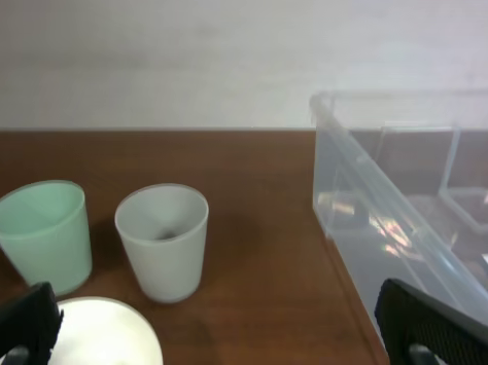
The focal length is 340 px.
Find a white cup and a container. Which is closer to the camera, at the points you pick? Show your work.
White cup: pixel (162, 214), depth: about 31.8 cm
Container: pixel (431, 191), depth: about 42.6 cm
Comparison: 31.8 < 42.6
Closer: white cup
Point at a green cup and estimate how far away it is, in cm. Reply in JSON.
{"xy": [36, 217], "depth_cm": 31.8}
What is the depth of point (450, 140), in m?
0.39
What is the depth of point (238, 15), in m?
0.53
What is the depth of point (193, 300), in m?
0.30
